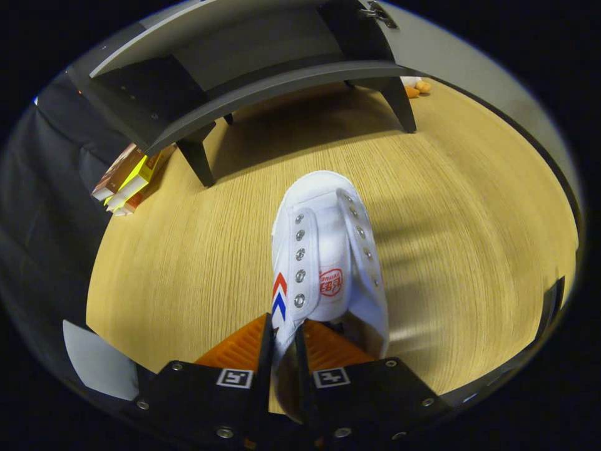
The spot at (x=344, y=84) further away than the spot at (x=355, y=129)?
a. No b. Yes
=> b
Could you estimate how far the spot at (x=136, y=188) is from the camera?
a. 1575 mm b. 749 mm c. 169 mm d. 356 mm
=> d
Quick check: how far is the spot at (x=355, y=129) from the spot at (x=206, y=109)?
a. 208 mm b. 303 mm c. 443 mm
=> a
what is distance of the spot at (x=281, y=111) to the camera
a. 86 mm b. 374 mm c. 180 mm d. 778 mm
=> b
From the camera, how far is the spot at (x=206, y=109)?
a. 193 mm b. 292 mm
=> a
What is the depth value of the spot at (x=399, y=301)?
a. 147 mm b. 237 mm c. 383 mm
=> a
How far from the camera would you say the spot at (x=184, y=200) is?
a. 625 mm b. 162 mm c. 318 mm
=> c
